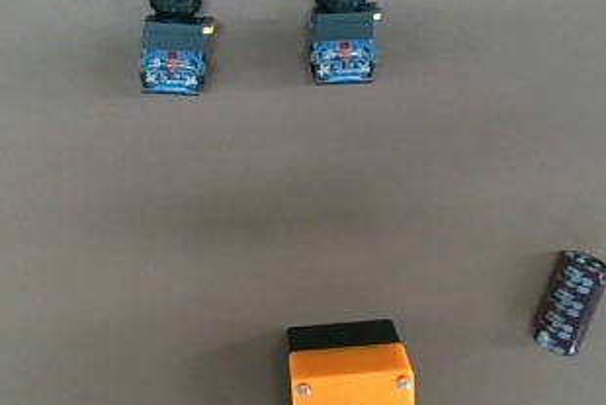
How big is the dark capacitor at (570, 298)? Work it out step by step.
Real size ≈ 6.6 cm
Endpoints: (549, 352), (587, 255)
Size in pixels = sqrt((587 - 549)^2 + (352 - 255)^2) = 104 px
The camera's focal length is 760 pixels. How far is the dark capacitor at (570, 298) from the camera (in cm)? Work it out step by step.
Depth = focal length * real size / size in pixels = 760 * 6.6 / 104 = 48.2 cm
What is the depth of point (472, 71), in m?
0.447
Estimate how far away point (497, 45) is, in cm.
44.3
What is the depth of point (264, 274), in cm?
48.5
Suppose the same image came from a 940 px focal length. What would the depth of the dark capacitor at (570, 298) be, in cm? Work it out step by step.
Depth = focal length * real size / size in pixels = 940 * 6.6 / 104 = 59.7 cm
